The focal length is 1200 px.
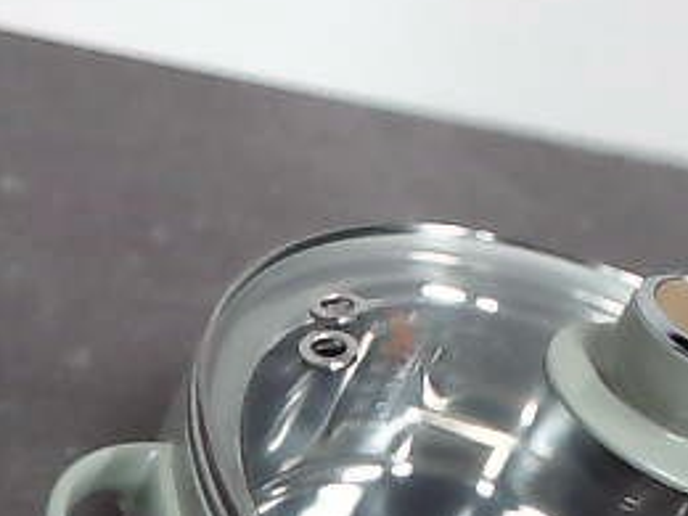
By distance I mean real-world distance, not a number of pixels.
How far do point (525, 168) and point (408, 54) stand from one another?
11.8 centimetres

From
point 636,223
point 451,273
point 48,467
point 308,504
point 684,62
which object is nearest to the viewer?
point 308,504

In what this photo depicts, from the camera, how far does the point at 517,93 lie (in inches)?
35.84

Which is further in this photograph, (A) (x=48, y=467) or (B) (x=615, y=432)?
(A) (x=48, y=467)

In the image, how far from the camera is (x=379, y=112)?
85.0 cm

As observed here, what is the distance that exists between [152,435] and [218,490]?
0.727 feet

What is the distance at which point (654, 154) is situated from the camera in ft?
3.106

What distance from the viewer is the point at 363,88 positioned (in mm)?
878

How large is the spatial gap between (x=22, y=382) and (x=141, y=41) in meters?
0.382

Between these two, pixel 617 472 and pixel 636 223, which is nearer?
pixel 617 472

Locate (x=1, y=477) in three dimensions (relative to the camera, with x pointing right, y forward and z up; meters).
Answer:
(-0.129, 0.443, -0.083)

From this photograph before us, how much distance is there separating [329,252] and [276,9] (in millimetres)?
477

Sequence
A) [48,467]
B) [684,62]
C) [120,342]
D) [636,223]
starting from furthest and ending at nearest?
[684,62], [636,223], [120,342], [48,467]

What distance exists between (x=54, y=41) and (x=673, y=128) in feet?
1.569

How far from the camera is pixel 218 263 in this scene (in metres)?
0.618

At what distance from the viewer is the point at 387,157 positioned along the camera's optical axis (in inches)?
31.04

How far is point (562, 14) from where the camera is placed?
0.883 m

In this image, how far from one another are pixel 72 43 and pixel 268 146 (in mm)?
162

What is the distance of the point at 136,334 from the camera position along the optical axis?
544 mm

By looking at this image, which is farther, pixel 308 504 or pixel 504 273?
pixel 504 273

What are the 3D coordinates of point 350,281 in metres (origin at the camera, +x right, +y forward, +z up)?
(0.002, 0.386, -0.008)

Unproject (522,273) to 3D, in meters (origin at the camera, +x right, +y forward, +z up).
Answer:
(0.062, 0.424, -0.006)

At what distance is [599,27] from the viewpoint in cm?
89.5
